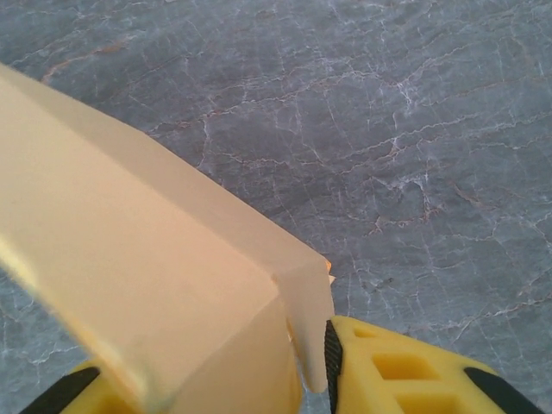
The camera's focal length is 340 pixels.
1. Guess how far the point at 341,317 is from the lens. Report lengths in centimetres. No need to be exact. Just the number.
9
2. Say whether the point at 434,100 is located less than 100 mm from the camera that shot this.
no
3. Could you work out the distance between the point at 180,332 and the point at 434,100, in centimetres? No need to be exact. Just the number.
23
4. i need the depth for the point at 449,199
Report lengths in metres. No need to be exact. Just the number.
0.21
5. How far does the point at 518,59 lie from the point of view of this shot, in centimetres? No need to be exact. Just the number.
23
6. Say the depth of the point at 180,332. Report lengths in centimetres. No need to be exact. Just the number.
6
